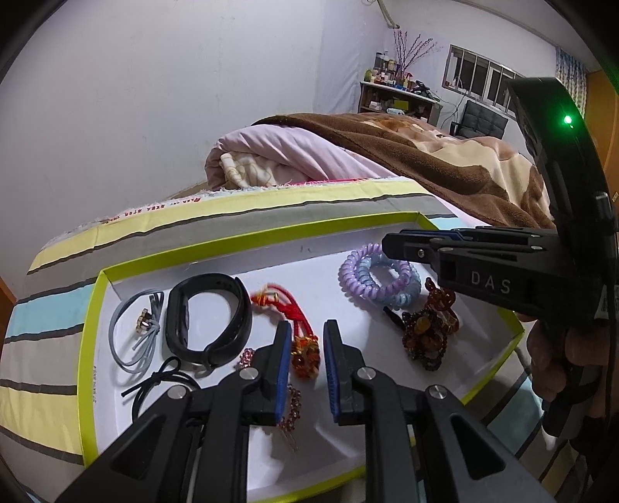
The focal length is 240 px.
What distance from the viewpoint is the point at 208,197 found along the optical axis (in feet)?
0.81

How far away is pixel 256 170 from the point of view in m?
0.47

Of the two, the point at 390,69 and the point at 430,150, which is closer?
the point at 430,150

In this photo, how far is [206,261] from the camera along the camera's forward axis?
0.515 feet

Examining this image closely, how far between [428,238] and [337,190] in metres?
0.17

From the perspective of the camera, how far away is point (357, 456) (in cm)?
9.2

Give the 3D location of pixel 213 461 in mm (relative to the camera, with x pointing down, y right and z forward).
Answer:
(46, -22, 39)

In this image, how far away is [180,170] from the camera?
998 millimetres

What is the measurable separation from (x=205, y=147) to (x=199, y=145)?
3.9 cm

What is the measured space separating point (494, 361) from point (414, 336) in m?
0.08

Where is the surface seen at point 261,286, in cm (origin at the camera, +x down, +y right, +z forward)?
(1.5, -3.2, 16.8)

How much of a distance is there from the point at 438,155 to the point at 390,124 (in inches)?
10.91

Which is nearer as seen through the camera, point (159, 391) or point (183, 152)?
point (159, 391)

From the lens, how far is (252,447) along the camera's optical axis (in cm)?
9.3

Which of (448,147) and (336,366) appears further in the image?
(448,147)

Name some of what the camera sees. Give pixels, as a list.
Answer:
- red cord bracelet [288, 313]

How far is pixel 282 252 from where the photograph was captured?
0.18 m

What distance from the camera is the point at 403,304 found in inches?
6.18
